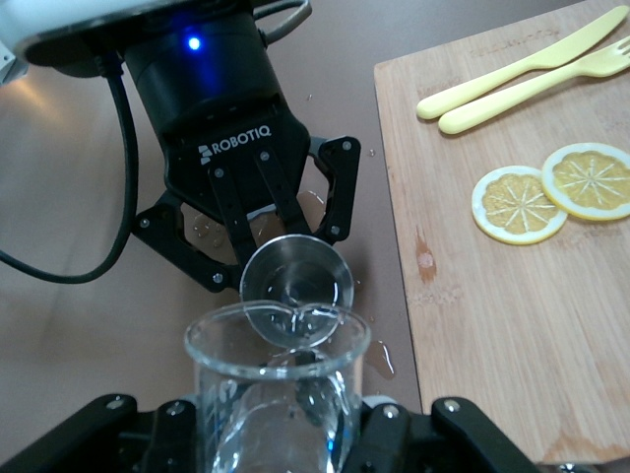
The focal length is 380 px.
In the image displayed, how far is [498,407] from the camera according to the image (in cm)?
20.3

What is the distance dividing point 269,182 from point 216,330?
74mm

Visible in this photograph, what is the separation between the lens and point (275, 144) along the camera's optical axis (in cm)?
19.1

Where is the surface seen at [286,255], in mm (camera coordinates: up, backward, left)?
(-8, -178, 14)

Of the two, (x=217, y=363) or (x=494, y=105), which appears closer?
(x=217, y=363)

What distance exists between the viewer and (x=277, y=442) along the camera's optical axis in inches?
3.72

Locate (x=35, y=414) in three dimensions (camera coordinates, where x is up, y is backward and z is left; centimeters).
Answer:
(-15.2, -32.7, 24.3)

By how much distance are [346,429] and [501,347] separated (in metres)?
0.151

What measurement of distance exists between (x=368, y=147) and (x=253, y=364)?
24.5cm

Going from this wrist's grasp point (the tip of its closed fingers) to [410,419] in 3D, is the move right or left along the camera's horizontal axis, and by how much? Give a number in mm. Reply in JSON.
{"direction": "right", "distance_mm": 38}

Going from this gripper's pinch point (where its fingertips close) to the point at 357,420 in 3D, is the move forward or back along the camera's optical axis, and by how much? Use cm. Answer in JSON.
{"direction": "back", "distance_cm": 5.7}

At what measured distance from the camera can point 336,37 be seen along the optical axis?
17.11 inches

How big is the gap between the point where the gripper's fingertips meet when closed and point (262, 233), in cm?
8.7

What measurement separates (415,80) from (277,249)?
24.1 cm

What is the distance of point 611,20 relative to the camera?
0.290m

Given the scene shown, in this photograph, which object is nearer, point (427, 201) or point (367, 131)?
point (427, 201)

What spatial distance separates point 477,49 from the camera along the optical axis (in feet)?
1.082

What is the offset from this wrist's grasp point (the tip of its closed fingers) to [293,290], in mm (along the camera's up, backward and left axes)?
(34, -22, 1)

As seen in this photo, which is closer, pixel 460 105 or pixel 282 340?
pixel 282 340

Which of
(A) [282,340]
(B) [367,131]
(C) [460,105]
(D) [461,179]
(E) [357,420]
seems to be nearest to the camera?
(E) [357,420]

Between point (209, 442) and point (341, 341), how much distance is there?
0.089 metres

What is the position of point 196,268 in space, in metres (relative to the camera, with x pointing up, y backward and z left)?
(-0.016, -0.195, 0.062)

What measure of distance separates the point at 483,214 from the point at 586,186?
62 mm

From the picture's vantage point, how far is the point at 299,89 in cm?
41.3

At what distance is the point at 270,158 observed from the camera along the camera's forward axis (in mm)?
188

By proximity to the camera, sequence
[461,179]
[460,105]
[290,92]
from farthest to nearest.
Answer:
[290,92] → [460,105] → [461,179]

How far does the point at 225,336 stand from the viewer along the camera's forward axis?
0.154 metres
